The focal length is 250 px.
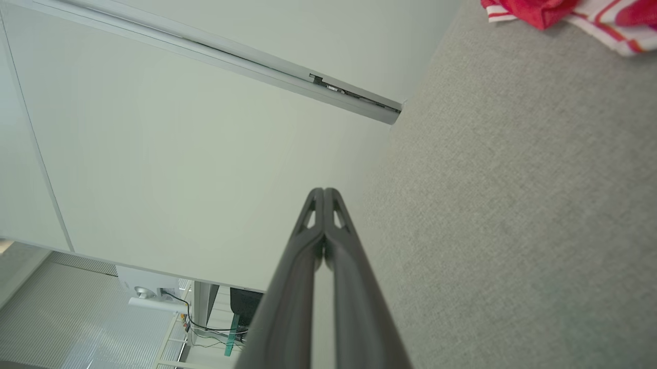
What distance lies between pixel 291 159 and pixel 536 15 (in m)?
0.665

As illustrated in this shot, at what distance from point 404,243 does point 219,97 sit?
615 millimetres

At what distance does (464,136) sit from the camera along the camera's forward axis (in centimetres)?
22.2

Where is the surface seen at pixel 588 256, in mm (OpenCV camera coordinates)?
(129, 37, 117)

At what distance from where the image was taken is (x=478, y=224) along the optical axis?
0.182 meters

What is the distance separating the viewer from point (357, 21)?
1.856 ft

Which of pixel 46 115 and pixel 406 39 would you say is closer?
pixel 406 39

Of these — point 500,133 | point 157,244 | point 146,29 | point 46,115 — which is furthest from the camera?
point 157,244

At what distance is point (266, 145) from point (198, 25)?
13.05 inches

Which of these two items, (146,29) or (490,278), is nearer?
(490,278)

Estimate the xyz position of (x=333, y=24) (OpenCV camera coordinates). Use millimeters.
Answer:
(18, -355, 569)

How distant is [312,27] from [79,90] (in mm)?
653

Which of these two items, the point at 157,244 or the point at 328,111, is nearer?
the point at 328,111

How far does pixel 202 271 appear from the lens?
112.7 centimetres

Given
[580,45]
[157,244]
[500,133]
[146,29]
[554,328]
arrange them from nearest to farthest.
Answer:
[554,328] → [580,45] → [500,133] → [146,29] → [157,244]

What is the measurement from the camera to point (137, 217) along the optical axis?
3.058 feet

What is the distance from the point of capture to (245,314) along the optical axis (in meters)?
1.773

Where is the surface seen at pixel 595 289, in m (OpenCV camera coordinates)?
(0.127, 0.052, 0.111)

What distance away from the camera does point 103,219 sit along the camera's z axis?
3.078 feet

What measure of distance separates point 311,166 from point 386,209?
492 mm

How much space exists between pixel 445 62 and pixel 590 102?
19.3 centimetres

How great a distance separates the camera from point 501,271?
0.511 ft

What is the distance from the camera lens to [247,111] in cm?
68.9
